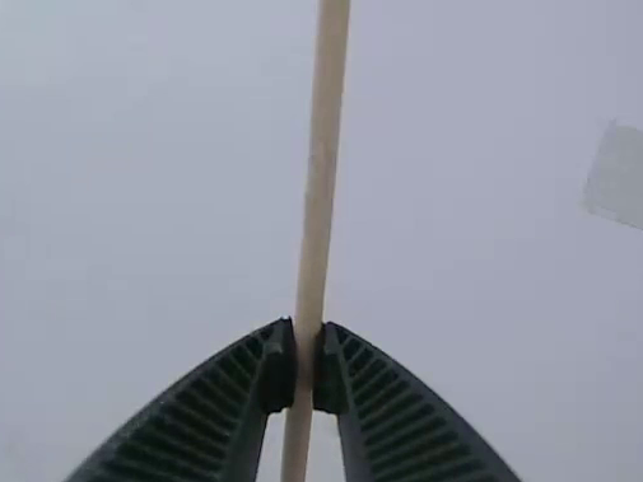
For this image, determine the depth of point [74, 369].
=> ~43.5cm.
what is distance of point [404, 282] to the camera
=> ~37.1cm.
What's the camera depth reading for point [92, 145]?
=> ~44.7cm.
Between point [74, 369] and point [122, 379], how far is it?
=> ~4.1cm.
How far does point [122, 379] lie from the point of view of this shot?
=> ~42.3cm.
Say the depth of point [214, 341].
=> ~40.7cm.
